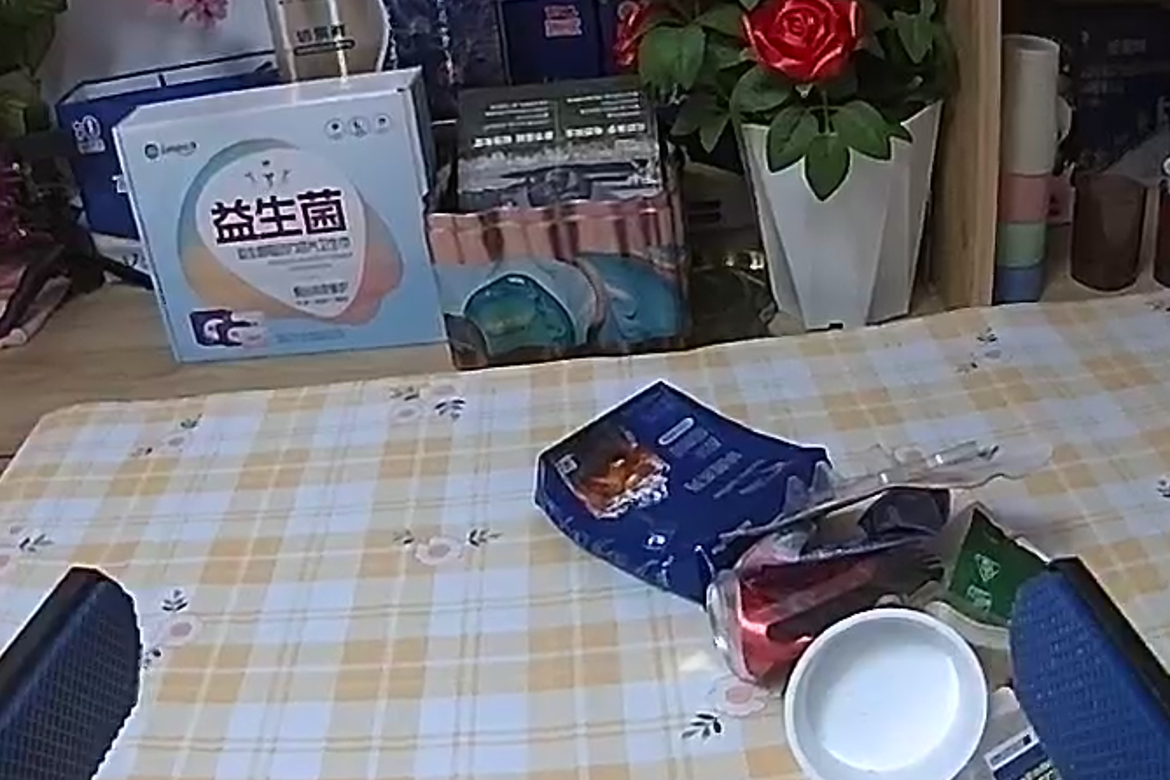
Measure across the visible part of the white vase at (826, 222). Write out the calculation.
Actual size ≈ 13.7 cm
Edge pixels: (761, 229), (925, 212)
Apparent size = sqrt((925 - 761)^2 + (229 - 212)^2) = 165 px
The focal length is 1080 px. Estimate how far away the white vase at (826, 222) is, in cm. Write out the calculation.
Depth = focal length * actual size / apparent size = 1080 * 13.7 / 165 = 89.7 cm
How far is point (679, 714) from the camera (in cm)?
50.8
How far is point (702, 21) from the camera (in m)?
0.767
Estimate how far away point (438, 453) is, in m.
0.749
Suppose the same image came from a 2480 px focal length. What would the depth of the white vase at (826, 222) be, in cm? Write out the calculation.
Depth = focal length * actual size / apparent size = 2480 * 13.7 / 165 = 205.9 cm
